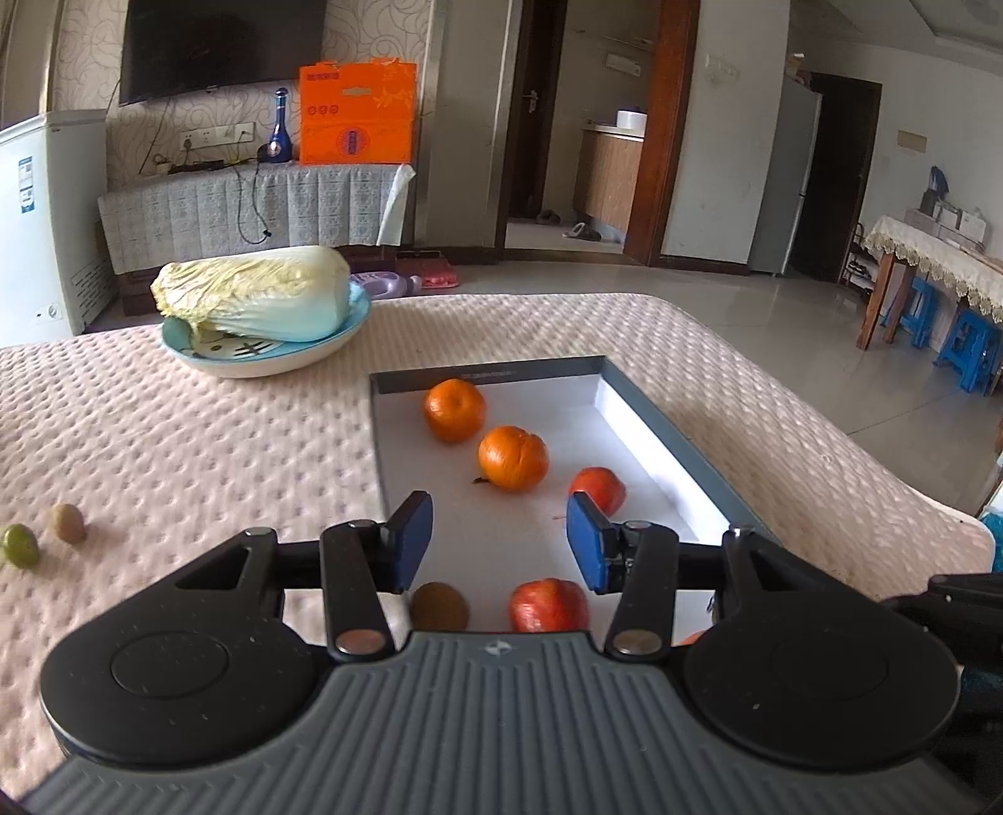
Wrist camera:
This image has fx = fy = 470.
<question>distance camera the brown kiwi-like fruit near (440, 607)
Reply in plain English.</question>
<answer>Looks like 17.9 cm.</answer>
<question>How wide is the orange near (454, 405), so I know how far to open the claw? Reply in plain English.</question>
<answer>I'd estimate 3.8 cm.</answer>
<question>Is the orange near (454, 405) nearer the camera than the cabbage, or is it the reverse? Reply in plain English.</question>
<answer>Closer: the orange</answer>
